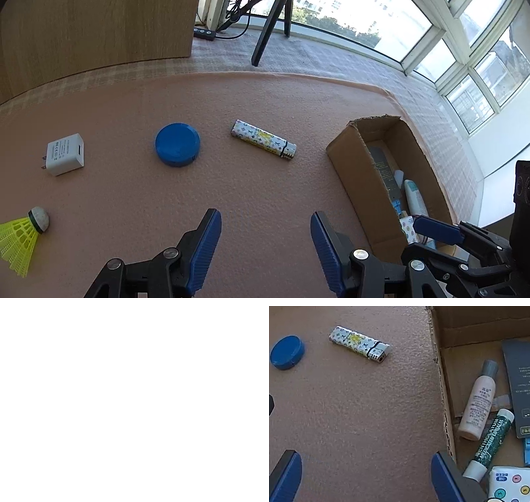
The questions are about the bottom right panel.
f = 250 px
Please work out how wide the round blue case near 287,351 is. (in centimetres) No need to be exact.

around 5 centimetres

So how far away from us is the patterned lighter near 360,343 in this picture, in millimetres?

around 281 millimetres

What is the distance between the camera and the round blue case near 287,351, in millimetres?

around 315 millimetres

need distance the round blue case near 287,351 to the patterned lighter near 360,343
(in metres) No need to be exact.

around 0.10 metres

